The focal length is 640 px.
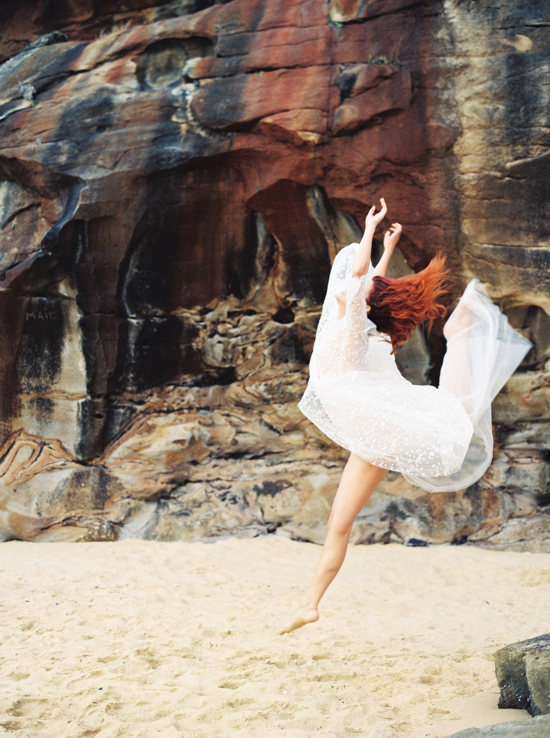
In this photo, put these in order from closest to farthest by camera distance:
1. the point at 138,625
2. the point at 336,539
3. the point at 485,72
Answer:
the point at 336,539
the point at 138,625
the point at 485,72

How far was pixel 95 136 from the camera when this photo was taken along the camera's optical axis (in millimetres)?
5551

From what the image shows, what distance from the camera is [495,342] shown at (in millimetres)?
2961

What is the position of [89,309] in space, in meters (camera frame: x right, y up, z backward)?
(-1.68, 0.54, -5.77)

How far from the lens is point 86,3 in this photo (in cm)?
634

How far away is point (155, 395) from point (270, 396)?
111 centimetres

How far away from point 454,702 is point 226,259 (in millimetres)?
4210

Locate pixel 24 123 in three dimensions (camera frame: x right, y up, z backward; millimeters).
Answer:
(-2234, 2186, -5684)

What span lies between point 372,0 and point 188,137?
1.85m

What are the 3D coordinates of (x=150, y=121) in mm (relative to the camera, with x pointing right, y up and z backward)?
(-1071, 2135, -5508)

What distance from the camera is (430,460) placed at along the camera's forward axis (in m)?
2.68

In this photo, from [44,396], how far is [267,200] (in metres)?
2.69

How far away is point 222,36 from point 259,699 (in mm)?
5071

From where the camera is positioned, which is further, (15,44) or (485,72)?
(15,44)

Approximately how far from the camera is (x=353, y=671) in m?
3.29

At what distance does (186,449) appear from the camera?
605 cm

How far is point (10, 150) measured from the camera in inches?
223

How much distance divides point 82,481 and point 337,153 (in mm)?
3654

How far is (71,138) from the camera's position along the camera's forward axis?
5.57m

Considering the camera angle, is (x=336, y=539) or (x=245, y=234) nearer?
(x=336, y=539)

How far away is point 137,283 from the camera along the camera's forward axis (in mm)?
5844

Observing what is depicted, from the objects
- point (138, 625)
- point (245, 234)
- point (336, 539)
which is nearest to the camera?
point (336, 539)

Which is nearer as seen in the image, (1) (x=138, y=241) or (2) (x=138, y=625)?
(2) (x=138, y=625)
